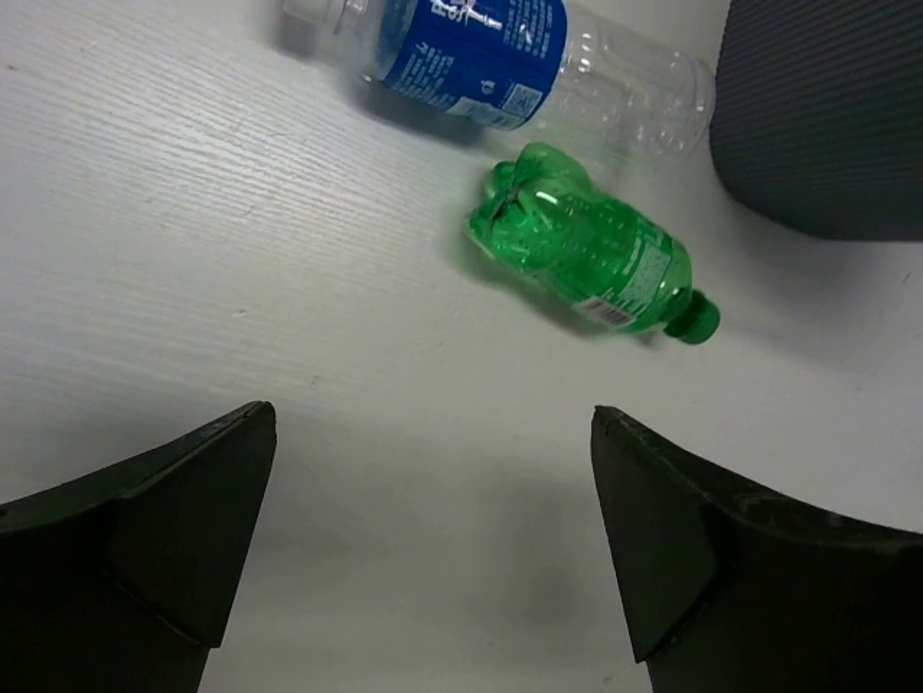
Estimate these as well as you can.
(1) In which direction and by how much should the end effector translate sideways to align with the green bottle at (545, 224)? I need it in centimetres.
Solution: right 4.9 cm
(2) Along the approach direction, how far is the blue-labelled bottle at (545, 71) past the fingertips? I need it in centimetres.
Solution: 16.7 cm
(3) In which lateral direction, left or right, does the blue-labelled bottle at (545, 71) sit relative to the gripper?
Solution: right
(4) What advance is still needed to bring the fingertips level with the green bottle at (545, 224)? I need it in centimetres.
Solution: 13.4 cm
